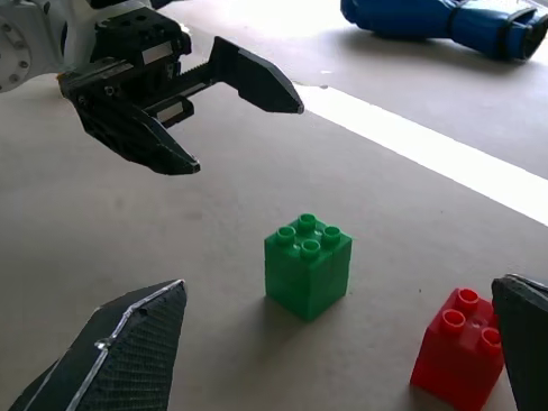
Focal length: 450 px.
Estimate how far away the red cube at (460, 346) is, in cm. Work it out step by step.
Real span ≈ 3.1 cm
Endpoints: (427, 328), (501, 370)
Apparent span = sqrt((501 - 427)^2 + (370 - 328)^2) = 85 px
Distance from the camera = focal length * real span / apparent span = 450 * 3.1 / 85 = 16.4 cm
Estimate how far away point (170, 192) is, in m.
0.31
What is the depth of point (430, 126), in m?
0.40
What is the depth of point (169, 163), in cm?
21.1
